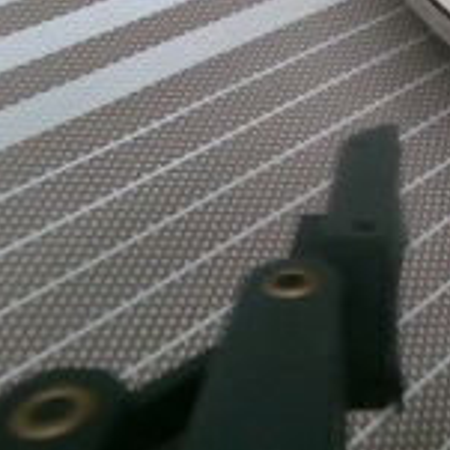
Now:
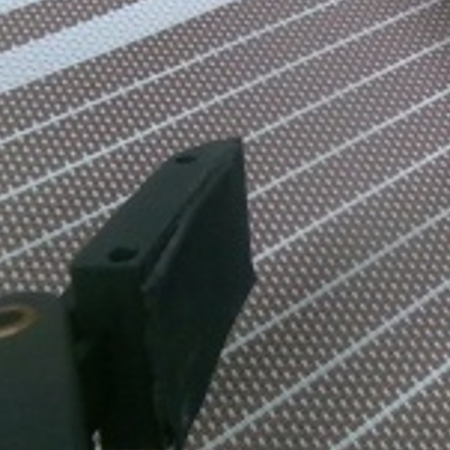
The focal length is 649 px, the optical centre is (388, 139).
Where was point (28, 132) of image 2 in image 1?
[10, 194]
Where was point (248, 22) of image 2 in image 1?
[214, 82]
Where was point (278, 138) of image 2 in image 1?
[248, 190]
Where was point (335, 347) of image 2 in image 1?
hidden
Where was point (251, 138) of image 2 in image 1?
[223, 191]
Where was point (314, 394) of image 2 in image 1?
hidden
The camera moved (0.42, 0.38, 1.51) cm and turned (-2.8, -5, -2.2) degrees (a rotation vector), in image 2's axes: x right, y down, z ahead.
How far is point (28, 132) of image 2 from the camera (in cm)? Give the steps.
Match in image 1: (10, 194)
Lens distortion: small
Without the rotation = (10, 194) rotated by (2.8, 5, 2.2) degrees = (82, 148)
Disparity in x = 82 - 28 = 54 px
Pixels from centre = 82 - 388 = -306 px
Depth = (focal length · move right - pixels from centre · move ahead) / disparity = (649 · 0.42 - (-306) · 1.51) / 54 = (272.58 - (-462.06)) / 54 = 734.64 / 54 = 13.6 cm
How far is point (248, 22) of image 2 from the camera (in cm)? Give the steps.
Match in image 1: (214, 82)
Lens distortion: small
Without the rotation = (214, 82) rotated by (2.8, 5, 2.2) degrees = (276, 46)
Disparity in x = 276 - 248 = 28 px
Pixels from centre = 276 - 388 = -112 px
Depth = (focal length · move right - pixels from centre · move ahead) / disparity = (649 · 0.42 - (-112) · 1.51) / 28 = (272.58 - (-169.12)) / 28 = 441.7 / 28 = 15.8 cm
